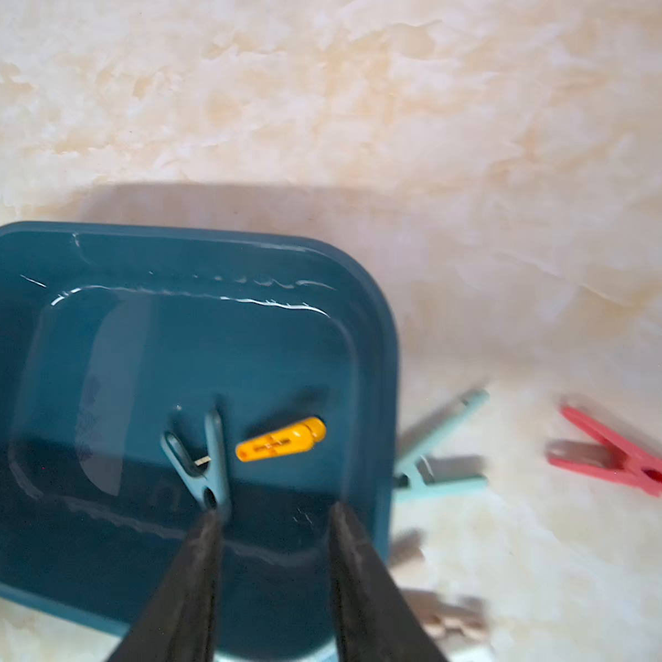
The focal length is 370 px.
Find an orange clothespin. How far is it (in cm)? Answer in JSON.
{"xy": [280, 439], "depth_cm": 19.8}
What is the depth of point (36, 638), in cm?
22.4
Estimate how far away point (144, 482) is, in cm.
22.6
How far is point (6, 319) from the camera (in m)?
0.236
